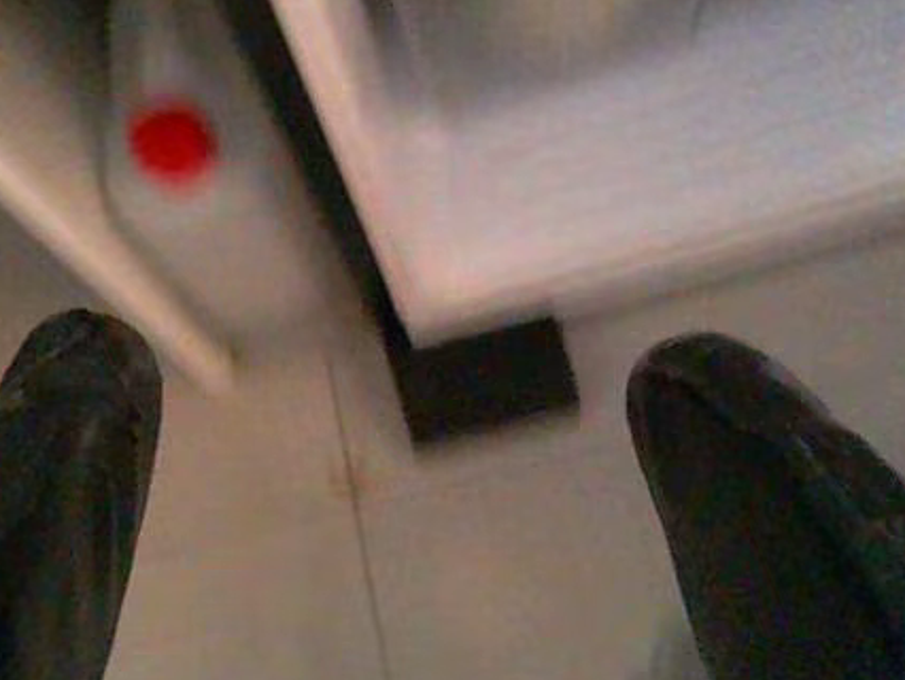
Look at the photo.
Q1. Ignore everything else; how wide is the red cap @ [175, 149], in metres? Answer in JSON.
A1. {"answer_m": 0.039}

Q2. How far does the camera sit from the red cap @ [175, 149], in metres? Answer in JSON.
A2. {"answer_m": 0.412}

